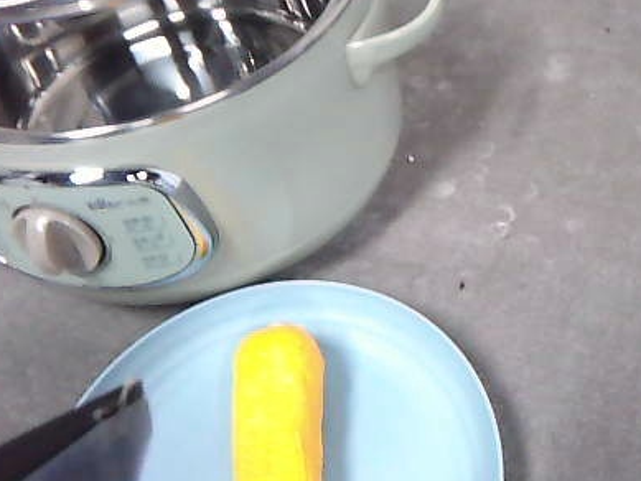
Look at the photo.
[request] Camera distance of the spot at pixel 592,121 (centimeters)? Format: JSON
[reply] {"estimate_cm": 44.7}
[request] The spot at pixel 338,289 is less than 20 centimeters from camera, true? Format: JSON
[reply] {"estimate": false}
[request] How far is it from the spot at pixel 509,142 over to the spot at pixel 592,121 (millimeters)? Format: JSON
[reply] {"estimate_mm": 54}
